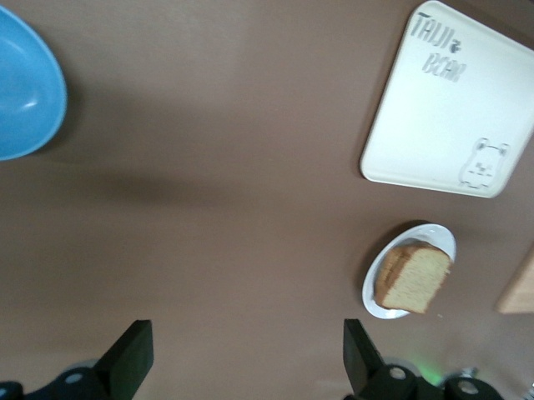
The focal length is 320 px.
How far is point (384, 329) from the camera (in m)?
0.740
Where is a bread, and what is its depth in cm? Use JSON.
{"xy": [414, 270], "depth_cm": 59.0}
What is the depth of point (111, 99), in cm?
34.8
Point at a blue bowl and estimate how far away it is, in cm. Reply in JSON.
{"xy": [32, 81], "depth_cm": 30.5}
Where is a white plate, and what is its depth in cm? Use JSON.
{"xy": [435, 233], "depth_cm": 62.3}
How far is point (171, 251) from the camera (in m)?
0.451
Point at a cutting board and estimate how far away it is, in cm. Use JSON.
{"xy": [516, 300], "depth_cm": 92.3}
